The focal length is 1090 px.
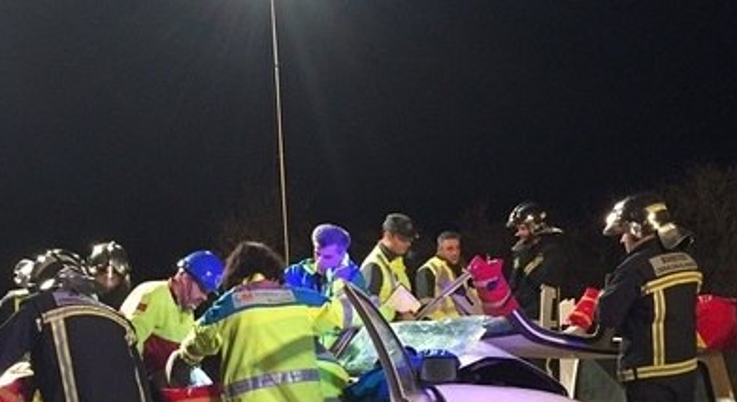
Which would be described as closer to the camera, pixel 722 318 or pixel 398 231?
pixel 722 318

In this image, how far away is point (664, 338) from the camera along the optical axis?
6.12 meters

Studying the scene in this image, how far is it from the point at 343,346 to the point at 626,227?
5.97ft

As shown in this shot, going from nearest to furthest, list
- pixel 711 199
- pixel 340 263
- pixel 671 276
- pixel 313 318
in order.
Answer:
1. pixel 313 318
2. pixel 671 276
3. pixel 340 263
4. pixel 711 199

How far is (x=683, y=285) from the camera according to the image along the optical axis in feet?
20.2

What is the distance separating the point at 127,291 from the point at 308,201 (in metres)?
21.7

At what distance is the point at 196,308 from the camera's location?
269 inches

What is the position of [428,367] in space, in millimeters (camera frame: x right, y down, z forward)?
(278, 767, 4993)

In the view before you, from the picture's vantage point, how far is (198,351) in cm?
518

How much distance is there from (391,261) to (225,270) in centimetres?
307

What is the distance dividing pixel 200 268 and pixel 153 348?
1.56 m

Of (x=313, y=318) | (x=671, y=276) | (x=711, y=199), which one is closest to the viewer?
(x=313, y=318)

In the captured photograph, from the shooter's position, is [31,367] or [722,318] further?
[722,318]

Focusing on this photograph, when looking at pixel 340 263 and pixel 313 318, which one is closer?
pixel 313 318

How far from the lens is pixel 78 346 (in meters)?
4.88

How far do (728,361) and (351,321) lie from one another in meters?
6.58

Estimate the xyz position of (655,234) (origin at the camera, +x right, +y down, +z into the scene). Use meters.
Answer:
(1.67, 0.20, 6.33)

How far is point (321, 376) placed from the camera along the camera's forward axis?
18.0 feet

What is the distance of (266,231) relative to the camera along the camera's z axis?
1038 inches

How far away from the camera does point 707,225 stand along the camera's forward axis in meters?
16.6

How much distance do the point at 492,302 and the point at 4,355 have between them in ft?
14.5

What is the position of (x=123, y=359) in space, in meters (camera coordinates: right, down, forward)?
(-1.12, 0.72, 4.94)

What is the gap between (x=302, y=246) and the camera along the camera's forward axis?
1104 inches
